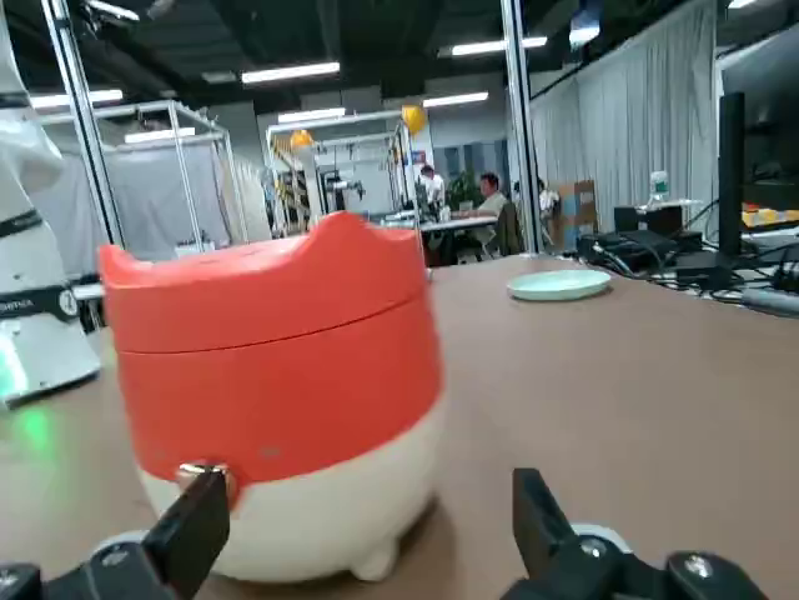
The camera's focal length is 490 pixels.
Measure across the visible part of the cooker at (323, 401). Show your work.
True size ≈ 15.5 cm
Edge pixels: (130, 429), (444, 384)
Size in pixels = √((444 - 130)² + (429 - 384)²) = 317 px
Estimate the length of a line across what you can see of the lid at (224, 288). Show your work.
True size ≈ 14.5 cm
Edge pixels: (106, 306), (423, 259)
Size in pixels = √((423 - 106)² + (306 - 259)²) = 320 px
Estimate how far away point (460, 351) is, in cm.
63.4
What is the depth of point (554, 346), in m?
0.60
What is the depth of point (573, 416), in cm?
41.3
